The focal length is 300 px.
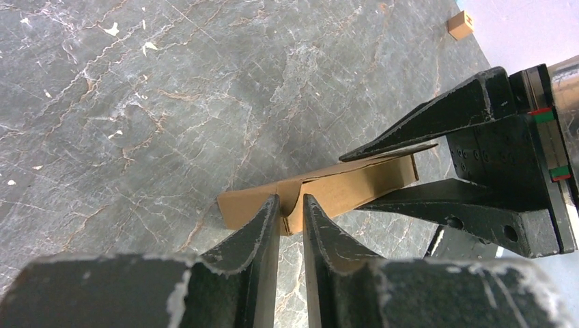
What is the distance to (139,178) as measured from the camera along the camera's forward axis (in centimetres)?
19.6

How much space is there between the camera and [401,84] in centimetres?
39.8

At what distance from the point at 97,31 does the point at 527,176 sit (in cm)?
26.9

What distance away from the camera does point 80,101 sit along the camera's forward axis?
0.187 meters

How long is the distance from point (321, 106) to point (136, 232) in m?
0.202

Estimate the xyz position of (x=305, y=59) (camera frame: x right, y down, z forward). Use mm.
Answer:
(12, -110, 306)

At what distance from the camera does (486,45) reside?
60.8 centimetres

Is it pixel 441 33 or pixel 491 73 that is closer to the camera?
pixel 491 73

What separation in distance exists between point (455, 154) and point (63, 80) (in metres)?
0.265

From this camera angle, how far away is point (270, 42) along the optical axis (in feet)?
0.934

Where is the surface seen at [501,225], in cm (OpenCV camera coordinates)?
(9.6, 2.8, 13.6)

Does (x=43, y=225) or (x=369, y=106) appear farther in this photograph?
(x=369, y=106)

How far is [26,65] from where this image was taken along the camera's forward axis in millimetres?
175

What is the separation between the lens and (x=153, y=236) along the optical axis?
193 millimetres

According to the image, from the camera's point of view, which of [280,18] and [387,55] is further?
[387,55]

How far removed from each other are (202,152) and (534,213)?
20.1 centimetres

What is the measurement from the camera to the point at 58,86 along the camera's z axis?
18.2 cm

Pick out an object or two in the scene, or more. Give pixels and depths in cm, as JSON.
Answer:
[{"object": "grey table", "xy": [136, 102], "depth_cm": 20.5}, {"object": "box", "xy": [341, 188], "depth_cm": 18.5}]
